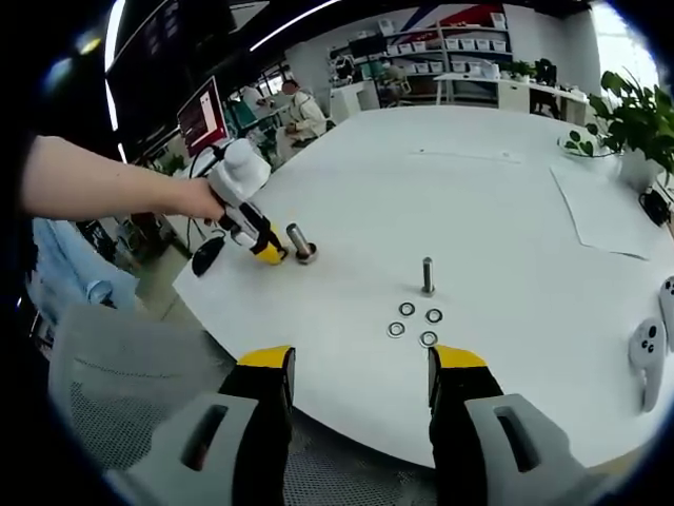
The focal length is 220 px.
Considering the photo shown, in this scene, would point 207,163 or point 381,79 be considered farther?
point 381,79

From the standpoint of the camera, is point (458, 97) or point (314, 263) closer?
point (314, 263)

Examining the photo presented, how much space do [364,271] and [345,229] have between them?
0.341ft

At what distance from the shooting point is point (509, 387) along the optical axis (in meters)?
0.15

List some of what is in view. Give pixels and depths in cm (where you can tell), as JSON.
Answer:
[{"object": "thin bolt", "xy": [429, 275], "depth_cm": 22.6}, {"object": "paper sheet", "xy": [611, 216]}, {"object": "grey mesh chair", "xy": [116, 390]}]

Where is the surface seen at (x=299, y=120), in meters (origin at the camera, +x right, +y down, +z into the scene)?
(-0.580, -1.438, 2.103)

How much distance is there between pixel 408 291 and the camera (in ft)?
0.88

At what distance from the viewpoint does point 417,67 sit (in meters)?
3.58

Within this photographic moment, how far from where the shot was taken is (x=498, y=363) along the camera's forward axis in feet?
0.56

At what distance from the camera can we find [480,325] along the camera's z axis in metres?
0.21

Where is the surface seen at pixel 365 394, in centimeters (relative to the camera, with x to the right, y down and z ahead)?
(1.4, 14.7, 19.4)

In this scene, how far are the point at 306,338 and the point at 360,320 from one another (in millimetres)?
72

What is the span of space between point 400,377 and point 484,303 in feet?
0.42

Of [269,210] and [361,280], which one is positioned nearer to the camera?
[361,280]

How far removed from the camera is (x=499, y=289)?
22.5 centimetres

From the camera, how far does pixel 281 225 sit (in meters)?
0.46

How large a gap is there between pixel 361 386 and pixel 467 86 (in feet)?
17.28

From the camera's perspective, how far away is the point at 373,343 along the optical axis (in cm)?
23.3
